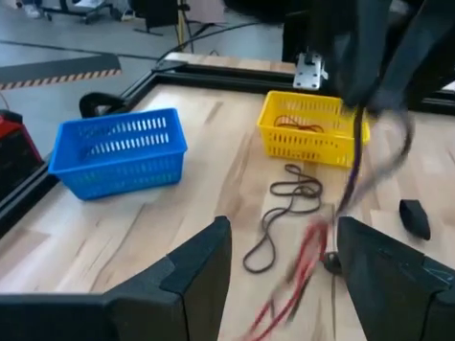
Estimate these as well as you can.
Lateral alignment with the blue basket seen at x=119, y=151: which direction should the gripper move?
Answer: left
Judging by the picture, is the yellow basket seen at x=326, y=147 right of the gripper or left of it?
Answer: right
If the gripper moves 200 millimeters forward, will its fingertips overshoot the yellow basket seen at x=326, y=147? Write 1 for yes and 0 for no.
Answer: 0
